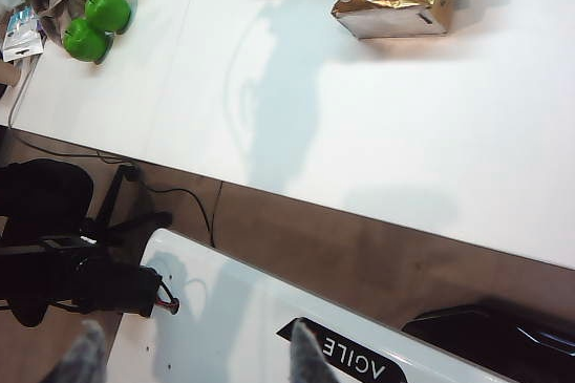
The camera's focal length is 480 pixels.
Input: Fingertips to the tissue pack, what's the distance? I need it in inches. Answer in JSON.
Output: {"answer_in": 15.5}
